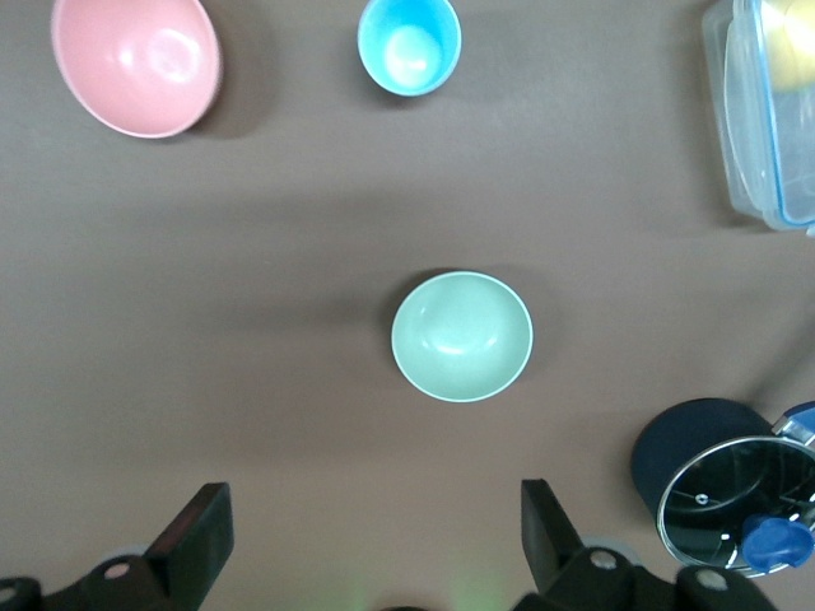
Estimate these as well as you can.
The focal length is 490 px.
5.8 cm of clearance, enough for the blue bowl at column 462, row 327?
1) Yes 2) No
2
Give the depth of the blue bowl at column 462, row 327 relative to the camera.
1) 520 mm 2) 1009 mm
1
